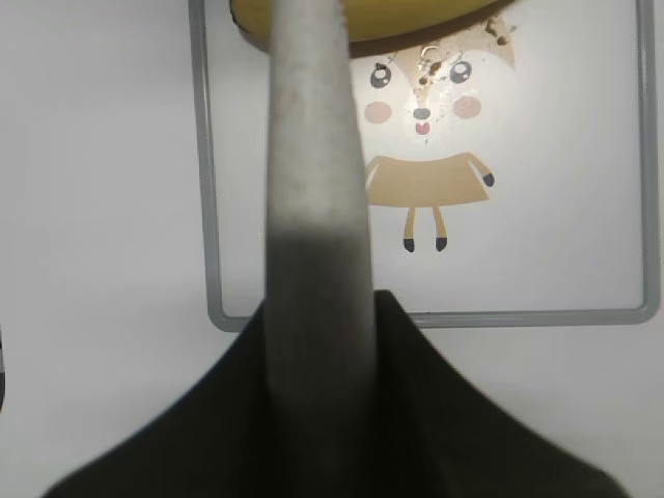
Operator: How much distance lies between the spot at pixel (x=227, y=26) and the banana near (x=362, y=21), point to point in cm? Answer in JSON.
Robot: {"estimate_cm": 7.2}
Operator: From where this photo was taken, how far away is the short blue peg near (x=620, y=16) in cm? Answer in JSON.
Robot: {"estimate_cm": null}
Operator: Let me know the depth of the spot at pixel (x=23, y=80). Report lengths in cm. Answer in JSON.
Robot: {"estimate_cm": 26.9}
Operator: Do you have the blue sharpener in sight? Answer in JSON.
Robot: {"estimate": false}
